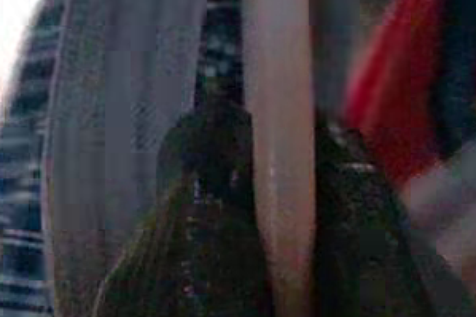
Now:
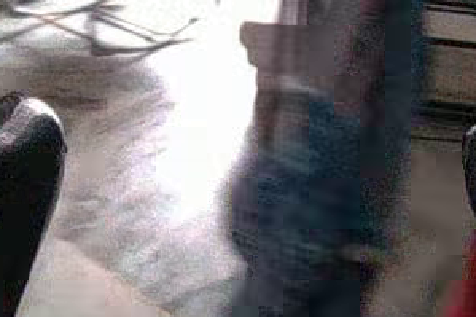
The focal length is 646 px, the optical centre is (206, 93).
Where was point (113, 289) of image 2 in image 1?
out of view
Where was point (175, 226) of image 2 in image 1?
out of view
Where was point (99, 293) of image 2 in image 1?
out of view
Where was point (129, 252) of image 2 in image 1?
out of view
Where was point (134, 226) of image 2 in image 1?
out of view
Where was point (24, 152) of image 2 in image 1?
on the gripper
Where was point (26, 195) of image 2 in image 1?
on the gripper
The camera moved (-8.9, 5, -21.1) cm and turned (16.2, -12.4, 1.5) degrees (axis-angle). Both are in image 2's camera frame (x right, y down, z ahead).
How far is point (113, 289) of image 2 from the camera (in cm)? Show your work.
Same point in image 1: out of view, so can't triangulate
Depth ≈ 110.4 cm
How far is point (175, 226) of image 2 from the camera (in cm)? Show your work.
Same point in image 1: out of view, so can't triangulate
Depth ≈ 125.0 cm
